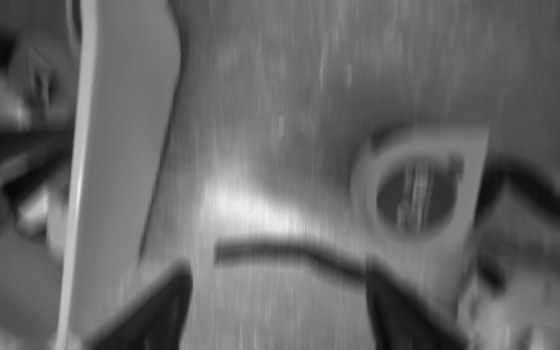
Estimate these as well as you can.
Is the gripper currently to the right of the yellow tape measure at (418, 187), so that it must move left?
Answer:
no
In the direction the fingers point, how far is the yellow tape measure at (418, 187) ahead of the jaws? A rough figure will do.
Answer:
About 2 centimeters, forward only.
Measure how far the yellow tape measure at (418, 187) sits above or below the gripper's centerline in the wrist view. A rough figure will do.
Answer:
Go 4 centimeters up.
